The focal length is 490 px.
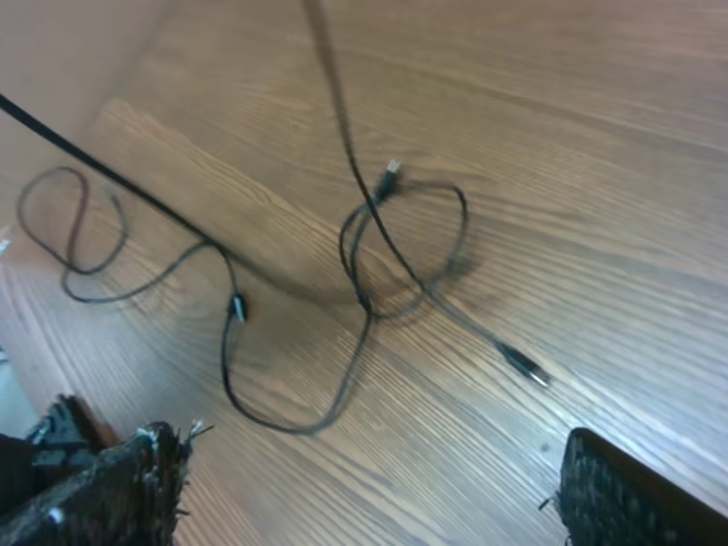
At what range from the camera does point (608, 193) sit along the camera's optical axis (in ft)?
1.378

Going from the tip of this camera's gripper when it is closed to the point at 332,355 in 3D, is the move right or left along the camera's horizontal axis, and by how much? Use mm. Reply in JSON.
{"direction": "left", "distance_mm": 33}

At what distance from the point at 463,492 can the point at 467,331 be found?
0.434 feet

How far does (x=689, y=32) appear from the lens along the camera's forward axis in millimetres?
436

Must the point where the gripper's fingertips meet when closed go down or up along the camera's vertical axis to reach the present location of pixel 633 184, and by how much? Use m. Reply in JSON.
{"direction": "up", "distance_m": 0.111}

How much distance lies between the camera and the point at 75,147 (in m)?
0.880

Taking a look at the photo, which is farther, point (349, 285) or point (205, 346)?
point (205, 346)

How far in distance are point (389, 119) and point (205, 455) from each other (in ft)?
1.380

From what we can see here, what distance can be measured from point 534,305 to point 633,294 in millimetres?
77

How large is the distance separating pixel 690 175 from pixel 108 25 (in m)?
0.922

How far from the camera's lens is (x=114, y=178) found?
78.6 cm

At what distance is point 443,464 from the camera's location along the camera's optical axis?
0.407 m

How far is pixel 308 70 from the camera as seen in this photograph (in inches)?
26.11

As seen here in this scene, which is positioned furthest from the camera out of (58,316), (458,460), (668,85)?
(58,316)

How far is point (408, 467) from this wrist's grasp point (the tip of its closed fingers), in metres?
0.352

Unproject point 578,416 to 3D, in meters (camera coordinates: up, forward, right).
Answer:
(-0.110, 0.372, 0.165)

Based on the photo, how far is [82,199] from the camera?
0.810 meters

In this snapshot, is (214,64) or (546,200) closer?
(546,200)

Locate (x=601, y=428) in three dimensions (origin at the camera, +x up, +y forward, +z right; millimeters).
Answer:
(-117, 363, 178)

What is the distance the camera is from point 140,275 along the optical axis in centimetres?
67.5

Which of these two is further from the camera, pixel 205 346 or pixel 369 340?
pixel 205 346

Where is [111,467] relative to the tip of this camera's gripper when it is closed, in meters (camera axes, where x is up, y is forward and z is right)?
(0.005, -0.020, -0.041)

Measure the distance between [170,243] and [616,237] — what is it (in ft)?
1.775

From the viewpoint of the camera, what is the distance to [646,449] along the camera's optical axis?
0.345 meters

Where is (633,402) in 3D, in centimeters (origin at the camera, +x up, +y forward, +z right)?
(-9.7, 35.8, 20.0)

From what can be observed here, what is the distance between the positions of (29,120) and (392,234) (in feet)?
2.323

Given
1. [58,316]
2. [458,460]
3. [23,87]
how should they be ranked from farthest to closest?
[23,87] > [58,316] > [458,460]
